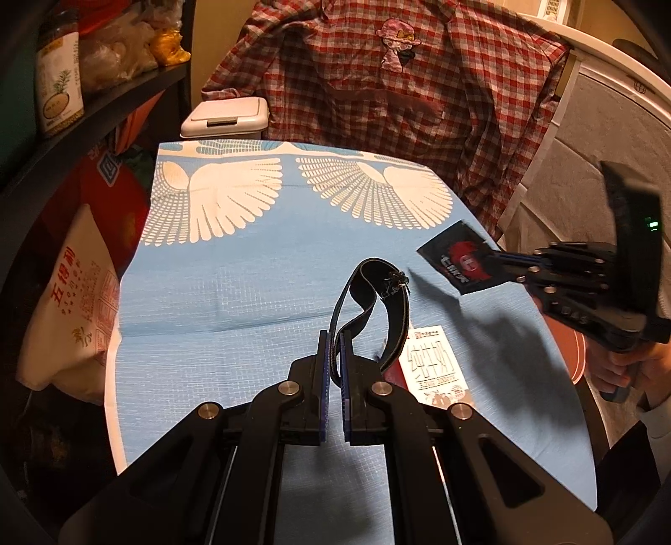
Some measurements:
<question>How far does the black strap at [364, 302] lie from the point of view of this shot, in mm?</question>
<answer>143 mm.</answer>
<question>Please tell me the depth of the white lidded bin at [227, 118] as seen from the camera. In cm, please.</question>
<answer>42.9 cm, roughly.</answer>
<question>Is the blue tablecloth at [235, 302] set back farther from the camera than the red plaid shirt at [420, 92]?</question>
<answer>No.</answer>
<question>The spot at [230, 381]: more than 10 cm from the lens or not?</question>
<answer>Yes.</answer>
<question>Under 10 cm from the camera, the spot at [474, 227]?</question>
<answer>No.</answer>
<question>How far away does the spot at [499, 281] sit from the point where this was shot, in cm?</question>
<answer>Looks like 18.8 cm.</answer>
